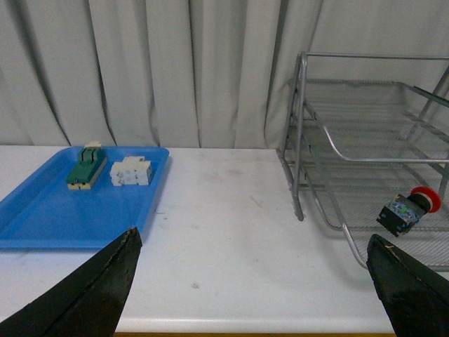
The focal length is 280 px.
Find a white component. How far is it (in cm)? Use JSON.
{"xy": [131, 173], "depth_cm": 56.8}
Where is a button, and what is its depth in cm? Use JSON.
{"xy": [409, 211], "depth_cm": 34.8}
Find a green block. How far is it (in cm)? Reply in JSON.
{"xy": [85, 168], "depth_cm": 58.6}
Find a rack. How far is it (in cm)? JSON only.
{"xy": [302, 140], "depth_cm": 50.9}
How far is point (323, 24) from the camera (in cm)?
56.7
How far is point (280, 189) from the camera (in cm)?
58.6
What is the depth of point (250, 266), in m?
0.418
